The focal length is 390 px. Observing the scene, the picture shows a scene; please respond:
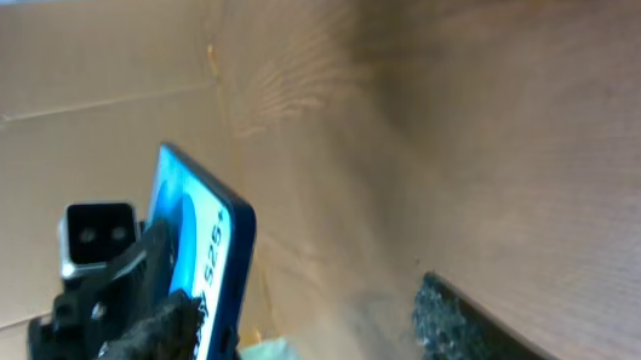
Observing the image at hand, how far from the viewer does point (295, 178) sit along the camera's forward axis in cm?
52.1

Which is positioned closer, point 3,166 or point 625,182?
point 625,182

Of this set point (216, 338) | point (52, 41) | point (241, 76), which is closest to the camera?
point (216, 338)

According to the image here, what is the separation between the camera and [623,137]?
156mm

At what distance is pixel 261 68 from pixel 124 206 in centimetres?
34.6

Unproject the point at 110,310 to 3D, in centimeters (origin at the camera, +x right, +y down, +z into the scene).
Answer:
(-10.1, 6.3, 18.3)

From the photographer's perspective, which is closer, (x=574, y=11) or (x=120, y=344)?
(x=120, y=344)

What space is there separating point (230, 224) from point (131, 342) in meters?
0.045

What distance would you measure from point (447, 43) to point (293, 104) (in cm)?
25.9

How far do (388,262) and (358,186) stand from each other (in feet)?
0.236

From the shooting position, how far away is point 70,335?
0.183m

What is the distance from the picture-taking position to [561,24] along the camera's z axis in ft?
0.544

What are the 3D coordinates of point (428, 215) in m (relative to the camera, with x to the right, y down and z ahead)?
(0.074, 0.024, 0.279)

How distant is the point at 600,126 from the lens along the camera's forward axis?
0.163 m

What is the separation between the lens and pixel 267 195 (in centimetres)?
68.1

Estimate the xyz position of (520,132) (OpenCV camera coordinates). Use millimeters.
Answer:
(97, -23, 196)

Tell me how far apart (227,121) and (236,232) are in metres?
0.766

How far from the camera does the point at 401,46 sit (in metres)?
0.260

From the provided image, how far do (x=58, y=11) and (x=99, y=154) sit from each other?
0.286 m

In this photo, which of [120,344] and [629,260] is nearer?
[120,344]

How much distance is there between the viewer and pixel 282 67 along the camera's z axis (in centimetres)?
46.6

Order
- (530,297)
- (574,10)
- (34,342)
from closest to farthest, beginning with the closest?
(574,10)
(34,342)
(530,297)

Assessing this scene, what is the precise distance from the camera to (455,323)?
7.5cm
